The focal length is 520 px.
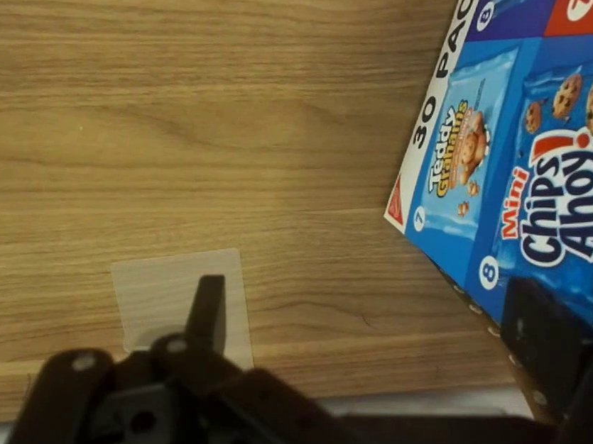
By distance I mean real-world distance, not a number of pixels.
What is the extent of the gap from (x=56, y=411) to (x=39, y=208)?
0.289 metres

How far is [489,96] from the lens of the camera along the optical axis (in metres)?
0.262

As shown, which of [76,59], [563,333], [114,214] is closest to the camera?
[563,333]

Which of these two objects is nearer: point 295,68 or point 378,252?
point 295,68

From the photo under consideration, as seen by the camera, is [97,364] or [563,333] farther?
[563,333]

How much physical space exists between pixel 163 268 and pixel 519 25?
0.870 feet

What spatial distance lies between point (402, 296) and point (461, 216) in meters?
0.149

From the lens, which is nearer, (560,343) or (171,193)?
(560,343)

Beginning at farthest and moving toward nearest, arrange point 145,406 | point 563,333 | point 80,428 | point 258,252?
point 258,252, point 563,333, point 145,406, point 80,428

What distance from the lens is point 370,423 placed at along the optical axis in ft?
0.306

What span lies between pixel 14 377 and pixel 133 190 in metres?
0.177

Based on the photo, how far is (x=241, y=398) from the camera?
0.089m

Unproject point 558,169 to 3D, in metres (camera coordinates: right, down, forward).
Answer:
(0.100, -0.020, 0.205)

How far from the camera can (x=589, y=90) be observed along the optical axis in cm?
19.6

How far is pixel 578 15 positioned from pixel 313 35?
0.525ft

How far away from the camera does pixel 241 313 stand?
0.390m

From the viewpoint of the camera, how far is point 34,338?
14.79 inches

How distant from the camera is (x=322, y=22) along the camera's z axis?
0.328 m

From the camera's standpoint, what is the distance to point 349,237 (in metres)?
0.382

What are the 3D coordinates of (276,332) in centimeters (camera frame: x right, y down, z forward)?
(-1.6, 8.5, 40.1)

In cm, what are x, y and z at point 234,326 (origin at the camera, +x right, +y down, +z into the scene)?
(-4.8, 8.0, 39.4)

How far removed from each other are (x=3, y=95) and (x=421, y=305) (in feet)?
1.075

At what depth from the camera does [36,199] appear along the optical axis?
341 mm
